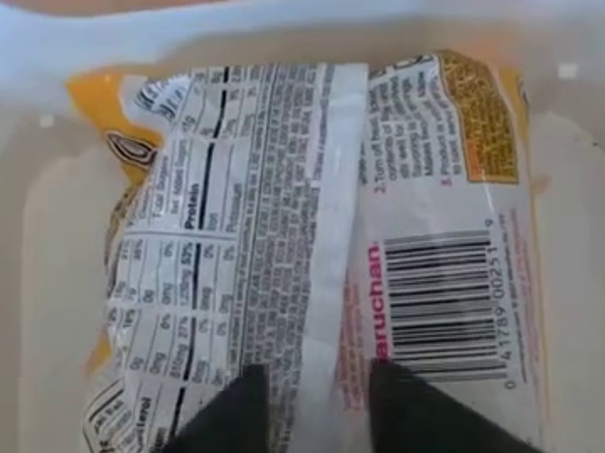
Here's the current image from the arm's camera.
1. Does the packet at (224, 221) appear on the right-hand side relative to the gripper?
no
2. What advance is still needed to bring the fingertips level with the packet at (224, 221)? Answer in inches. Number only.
0.8
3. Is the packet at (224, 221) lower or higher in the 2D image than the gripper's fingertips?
higher
